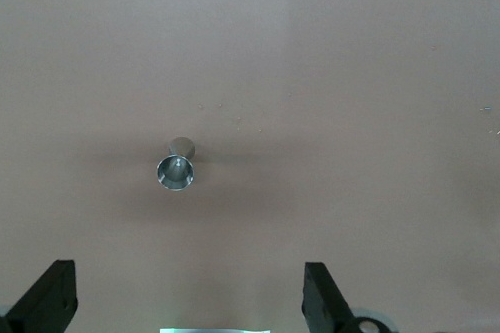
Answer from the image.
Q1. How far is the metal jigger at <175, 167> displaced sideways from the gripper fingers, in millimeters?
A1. left: 46 millimetres

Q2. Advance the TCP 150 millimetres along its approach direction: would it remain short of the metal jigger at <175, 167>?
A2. yes

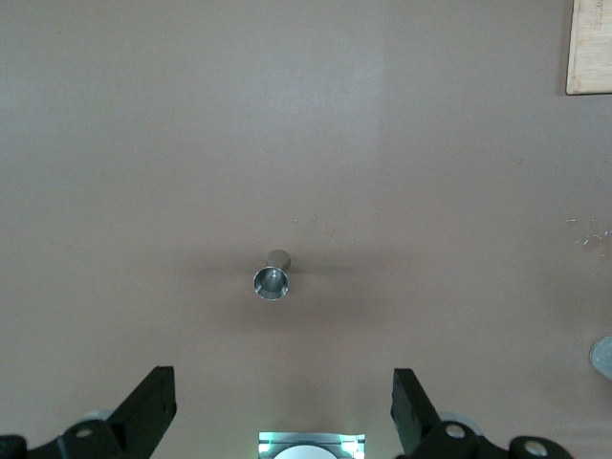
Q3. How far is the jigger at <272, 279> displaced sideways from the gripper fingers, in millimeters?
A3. left: 43 millimetres

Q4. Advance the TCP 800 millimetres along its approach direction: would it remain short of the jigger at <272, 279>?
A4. no

